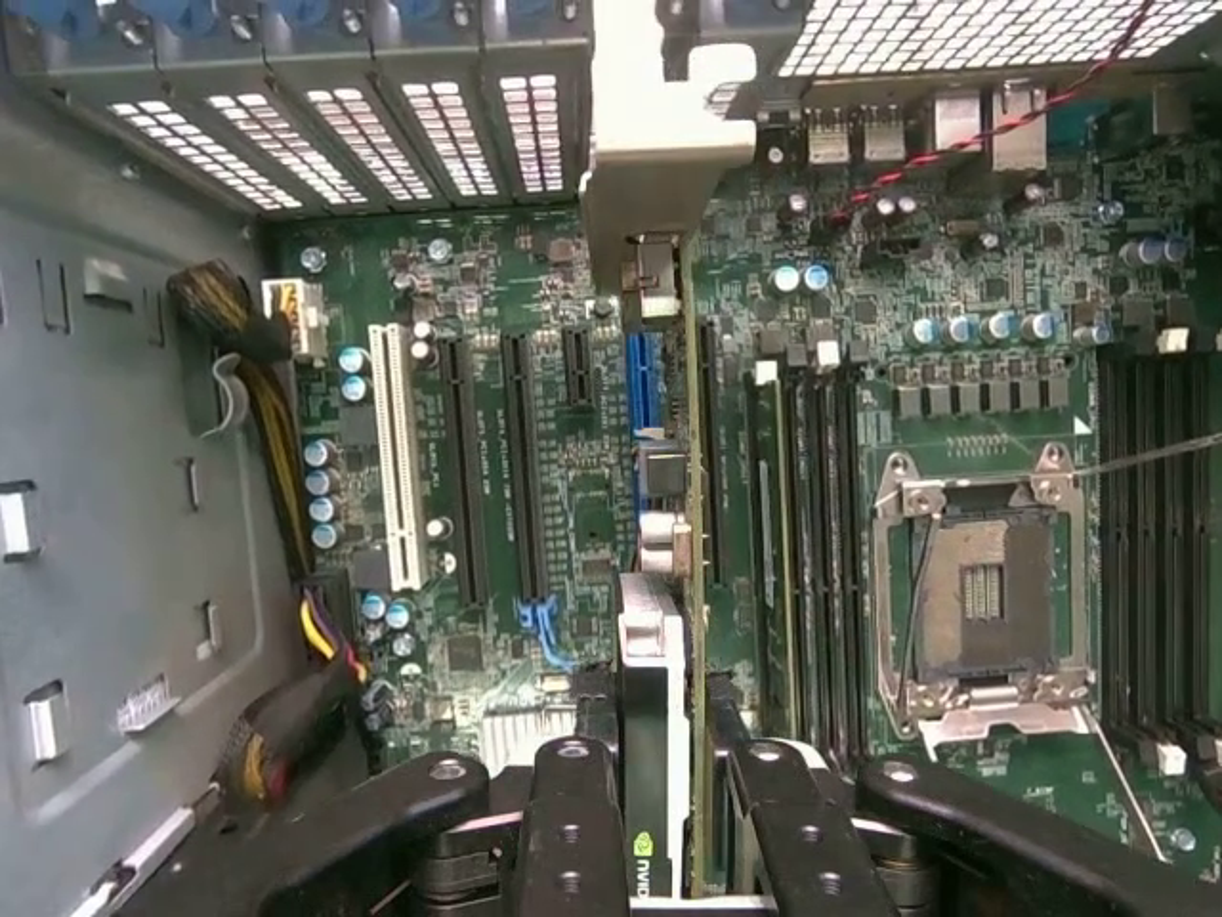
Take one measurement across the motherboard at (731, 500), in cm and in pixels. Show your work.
Actual size ≈ 31.1 cm
Endpoints: (312, 500), (1207, 500)
Apparent size = 1207 - 312 = 895 px
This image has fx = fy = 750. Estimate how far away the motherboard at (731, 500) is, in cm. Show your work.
Depth = focal length · actual size / apparent size = 750 · 31.1 / 895 = 26.1 cm
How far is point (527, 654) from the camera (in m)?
0.260
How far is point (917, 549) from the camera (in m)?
0.260
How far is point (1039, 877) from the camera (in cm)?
8.1
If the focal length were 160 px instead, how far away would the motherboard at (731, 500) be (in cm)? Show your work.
Depth = focal length · actual size / apparent size = 160 · 31.1 / 895 = 5.6 cm
